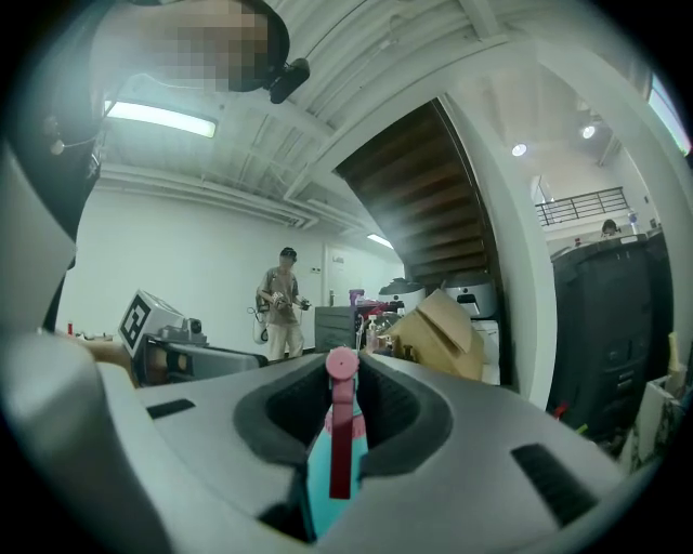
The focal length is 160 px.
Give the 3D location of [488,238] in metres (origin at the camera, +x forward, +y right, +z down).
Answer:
(1.745, 1.876, -0.480)

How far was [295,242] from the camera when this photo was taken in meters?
2.754

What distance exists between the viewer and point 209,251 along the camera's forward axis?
6.125ft

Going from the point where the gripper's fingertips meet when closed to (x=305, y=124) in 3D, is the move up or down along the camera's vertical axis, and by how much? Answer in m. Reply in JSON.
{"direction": "up", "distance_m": 1.390}

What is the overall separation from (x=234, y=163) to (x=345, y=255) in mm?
2558

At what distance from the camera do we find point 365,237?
3894 millimetres

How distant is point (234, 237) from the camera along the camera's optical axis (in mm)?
2112

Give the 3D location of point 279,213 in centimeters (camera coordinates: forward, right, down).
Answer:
(231.8, -103.0, -93.6)

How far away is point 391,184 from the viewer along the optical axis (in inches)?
68.82

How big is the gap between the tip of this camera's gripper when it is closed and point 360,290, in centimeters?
152.6

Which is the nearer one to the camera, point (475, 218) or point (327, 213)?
point (475, 218)

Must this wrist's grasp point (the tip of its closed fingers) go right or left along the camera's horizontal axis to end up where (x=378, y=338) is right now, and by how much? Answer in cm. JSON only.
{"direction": "right", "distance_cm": 15.3}

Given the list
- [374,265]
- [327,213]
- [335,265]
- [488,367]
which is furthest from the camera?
[374,265]

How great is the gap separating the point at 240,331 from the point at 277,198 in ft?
6.978

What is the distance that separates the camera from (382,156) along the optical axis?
1496 millimetres

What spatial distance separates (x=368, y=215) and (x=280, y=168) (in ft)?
5.337

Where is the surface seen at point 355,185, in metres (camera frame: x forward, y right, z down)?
(1.919, 0.107, -1.129)

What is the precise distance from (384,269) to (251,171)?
3588 millimetres

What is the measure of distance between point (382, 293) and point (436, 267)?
1.191 metres

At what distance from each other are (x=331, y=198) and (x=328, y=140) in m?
1.117

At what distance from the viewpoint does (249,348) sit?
2.052m

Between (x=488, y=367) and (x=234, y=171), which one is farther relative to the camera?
(x=234, y=171)

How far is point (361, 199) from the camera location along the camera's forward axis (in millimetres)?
1963

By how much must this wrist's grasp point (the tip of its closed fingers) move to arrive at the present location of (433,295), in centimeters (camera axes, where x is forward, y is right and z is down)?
(68.2, 45.5, 5.7)

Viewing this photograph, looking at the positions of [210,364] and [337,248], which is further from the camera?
[337,248]

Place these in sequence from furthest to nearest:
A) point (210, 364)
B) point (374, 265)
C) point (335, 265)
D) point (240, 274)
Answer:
point (374, 265)
point (335, 265)
point (240, 274)
point (210, 364)

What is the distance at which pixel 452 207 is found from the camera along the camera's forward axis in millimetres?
1666
